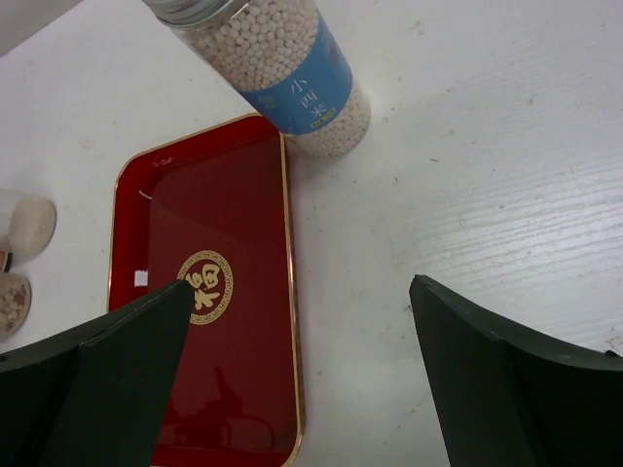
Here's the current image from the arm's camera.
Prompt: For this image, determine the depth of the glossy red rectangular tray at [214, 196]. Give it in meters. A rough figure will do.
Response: approx. 0.30 m

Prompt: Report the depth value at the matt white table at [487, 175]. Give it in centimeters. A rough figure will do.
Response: approx. 22 cm

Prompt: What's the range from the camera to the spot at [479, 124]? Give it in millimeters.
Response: approx. 229 mm

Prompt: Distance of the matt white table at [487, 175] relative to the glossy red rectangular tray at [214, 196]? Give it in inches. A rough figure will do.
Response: approx. 8 in

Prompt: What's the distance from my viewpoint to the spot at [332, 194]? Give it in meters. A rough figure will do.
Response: approx. 0.26 m

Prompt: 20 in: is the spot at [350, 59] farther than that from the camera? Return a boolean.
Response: false

